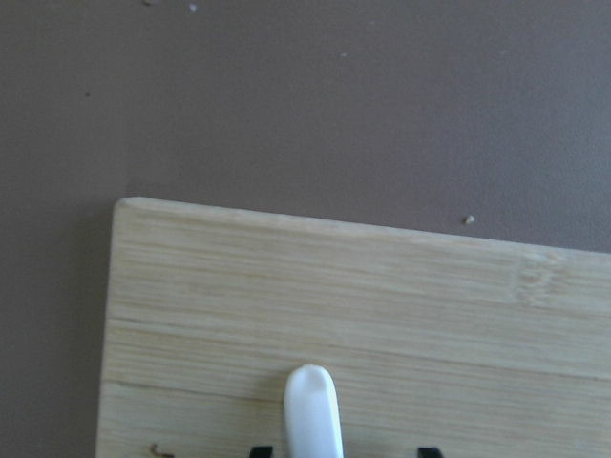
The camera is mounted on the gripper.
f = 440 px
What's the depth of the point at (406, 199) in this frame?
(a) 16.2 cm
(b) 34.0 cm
a
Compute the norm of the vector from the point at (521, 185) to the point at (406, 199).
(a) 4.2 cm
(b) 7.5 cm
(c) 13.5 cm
a
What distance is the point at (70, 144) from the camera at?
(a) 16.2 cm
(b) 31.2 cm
a
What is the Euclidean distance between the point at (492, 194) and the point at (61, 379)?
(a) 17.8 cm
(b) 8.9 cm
a
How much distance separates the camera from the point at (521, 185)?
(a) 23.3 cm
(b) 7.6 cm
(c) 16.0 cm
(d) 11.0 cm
c
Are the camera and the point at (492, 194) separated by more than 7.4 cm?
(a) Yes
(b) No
a
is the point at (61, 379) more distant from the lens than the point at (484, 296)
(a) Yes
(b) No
a
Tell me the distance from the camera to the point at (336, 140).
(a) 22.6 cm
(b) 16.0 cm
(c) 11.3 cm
b
